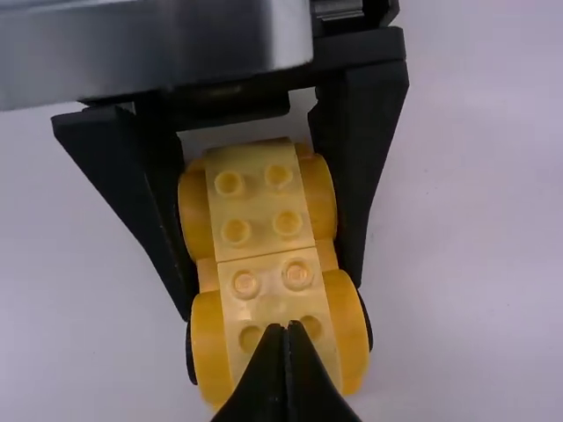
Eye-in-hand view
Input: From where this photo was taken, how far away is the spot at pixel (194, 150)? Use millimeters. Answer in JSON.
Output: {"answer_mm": 163}
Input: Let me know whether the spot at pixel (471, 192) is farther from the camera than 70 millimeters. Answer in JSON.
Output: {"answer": true}
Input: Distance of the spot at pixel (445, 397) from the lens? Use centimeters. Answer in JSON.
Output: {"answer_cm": 12.9}
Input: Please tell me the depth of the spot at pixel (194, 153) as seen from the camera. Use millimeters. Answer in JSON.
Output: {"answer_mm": 163}
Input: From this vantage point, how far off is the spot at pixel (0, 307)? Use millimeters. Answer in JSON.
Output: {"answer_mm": 137}
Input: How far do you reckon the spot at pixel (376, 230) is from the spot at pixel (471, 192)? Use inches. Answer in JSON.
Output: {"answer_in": 2.0}
